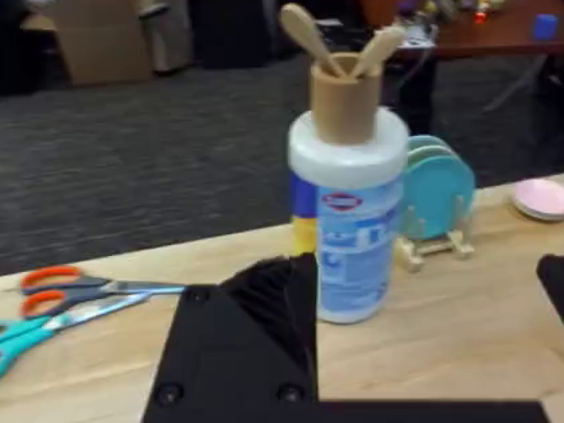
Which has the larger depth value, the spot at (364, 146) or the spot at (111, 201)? The spot at (111, 201)
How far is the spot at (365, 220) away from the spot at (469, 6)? Around 1.42 m
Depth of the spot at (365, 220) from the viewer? Around 0.44 m
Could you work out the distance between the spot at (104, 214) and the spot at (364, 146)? Around 1.87 m
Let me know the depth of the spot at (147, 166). Around 2.37 m
